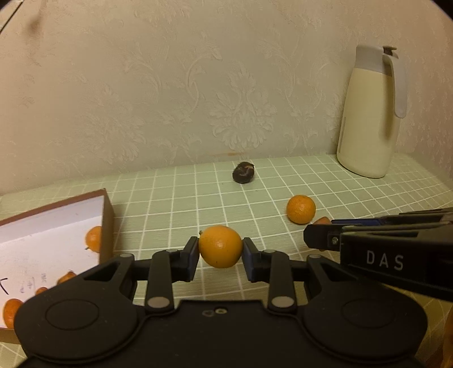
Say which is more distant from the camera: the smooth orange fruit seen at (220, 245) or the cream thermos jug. The cream thermos jug, by depth.
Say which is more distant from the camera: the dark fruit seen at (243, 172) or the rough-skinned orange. The dark fruit, by depth.
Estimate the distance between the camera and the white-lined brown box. It's about 259mm away.
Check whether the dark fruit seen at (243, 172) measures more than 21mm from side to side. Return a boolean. true
